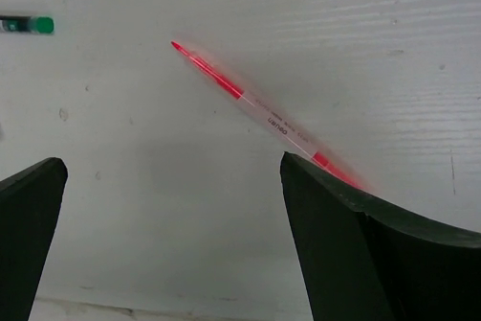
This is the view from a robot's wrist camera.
Quick one: fingertip distance to the pink-capped highlighter?
A. 25 millimeters
B. 42 millimeters
C. 71 millimeters
D. 118 millimeters

C

